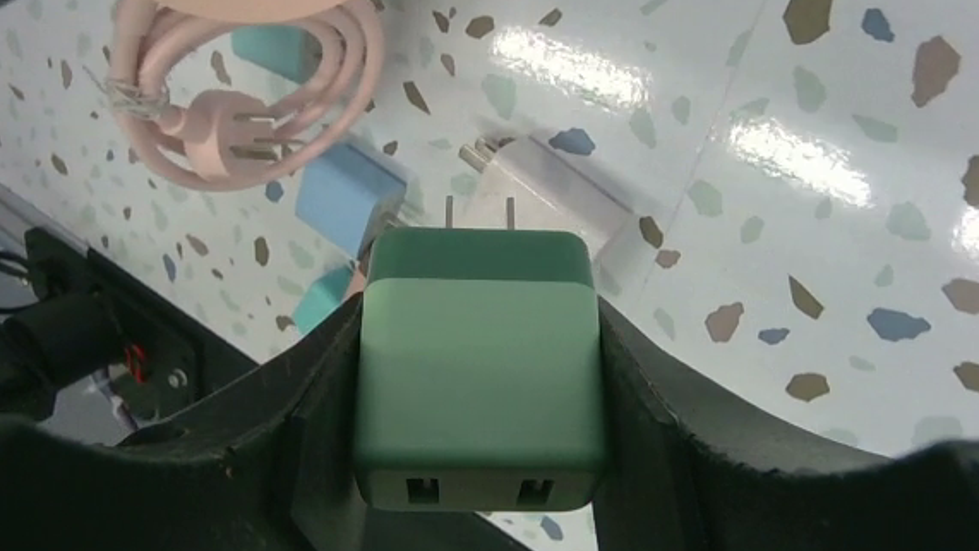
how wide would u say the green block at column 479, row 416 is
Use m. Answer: Approx. 0.038 meters
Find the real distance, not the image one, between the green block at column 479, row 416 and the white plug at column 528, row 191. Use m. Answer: Approx. 0.166 meters
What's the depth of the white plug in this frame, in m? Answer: Approx. 0.261 meters
